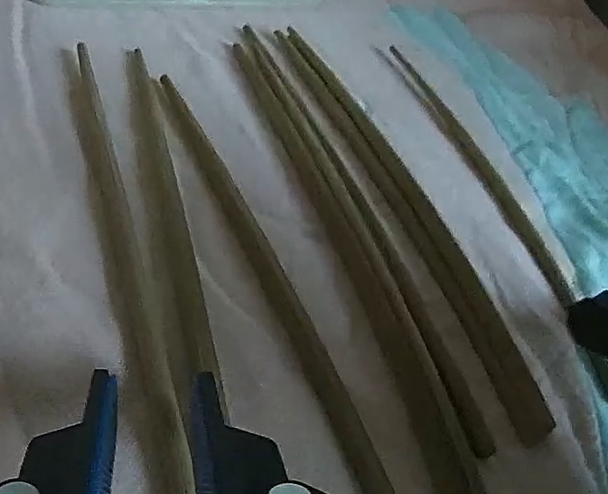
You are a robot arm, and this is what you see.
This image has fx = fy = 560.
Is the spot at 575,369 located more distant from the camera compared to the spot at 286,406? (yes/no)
yes
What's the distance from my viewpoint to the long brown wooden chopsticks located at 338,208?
around 8.5 in
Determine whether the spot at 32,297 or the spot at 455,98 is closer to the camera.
the spot at 32,297
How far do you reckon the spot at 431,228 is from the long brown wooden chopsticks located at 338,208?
around 1.6 in
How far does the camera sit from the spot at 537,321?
around 8.8 in
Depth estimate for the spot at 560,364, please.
around 8.3 in
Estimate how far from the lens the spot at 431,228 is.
around 8.9 in
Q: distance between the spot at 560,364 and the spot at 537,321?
around 0.8 in
